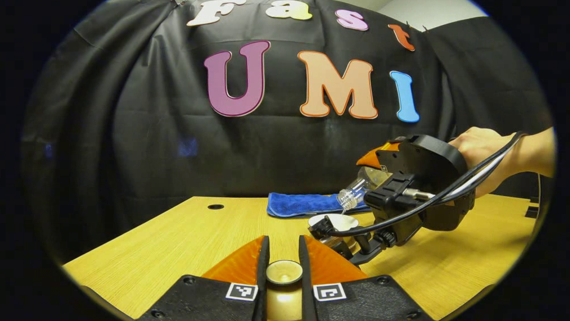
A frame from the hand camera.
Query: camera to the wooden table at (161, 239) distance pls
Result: approx. 26.1 centimeters
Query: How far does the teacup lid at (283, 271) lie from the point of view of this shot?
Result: approx. 10.0 centimeters
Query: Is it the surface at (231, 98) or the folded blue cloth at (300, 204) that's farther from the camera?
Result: the surface at (231, 98)
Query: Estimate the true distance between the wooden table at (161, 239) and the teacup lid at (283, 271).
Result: approx. 30.5 centimeters
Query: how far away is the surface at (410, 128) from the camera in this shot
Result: approx. 67.0 centimeters
